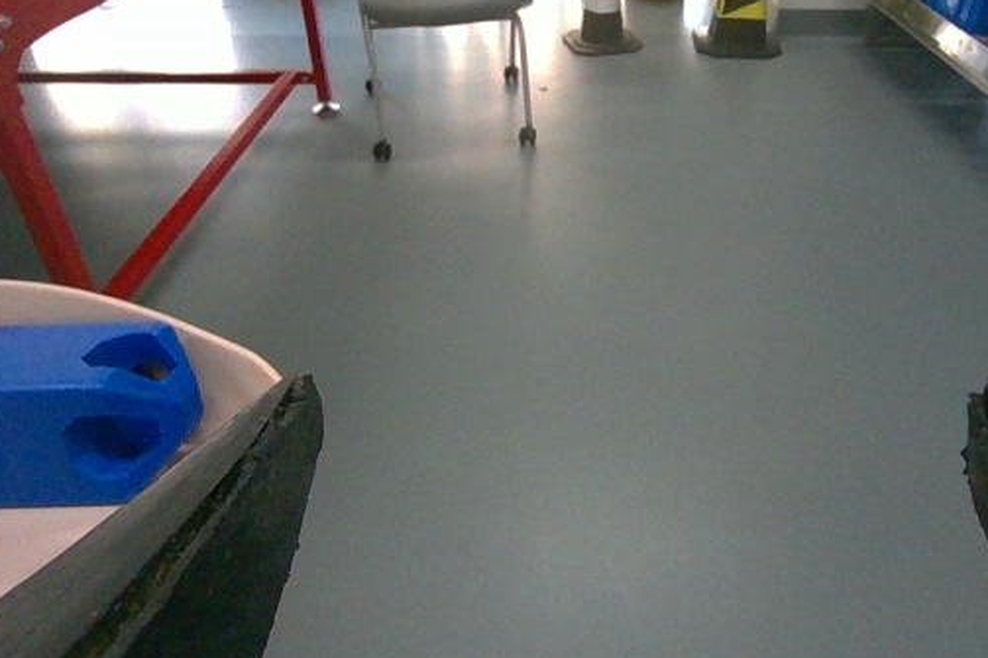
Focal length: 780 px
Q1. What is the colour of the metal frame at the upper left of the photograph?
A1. The metal frame is red.

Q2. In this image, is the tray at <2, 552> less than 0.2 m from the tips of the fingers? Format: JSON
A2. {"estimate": false}

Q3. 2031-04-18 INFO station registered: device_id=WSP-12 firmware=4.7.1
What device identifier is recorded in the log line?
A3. The identifier is WSP-12.

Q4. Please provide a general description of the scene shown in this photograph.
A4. The photograph shows an indoor area with a smooth grey floor, viewed between two dark gripper fingers. A blue object rests in a pale, round-edged container at the lower left. A red metal frame, a chair on castors and the bases of two cone-like objects are visible in the background.

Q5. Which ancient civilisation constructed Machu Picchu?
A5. Machu Picchu was constructed by the Inca civilisation, although it dates from the fifteenth century rather than from antiquity.

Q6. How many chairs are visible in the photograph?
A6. One chair is visible.

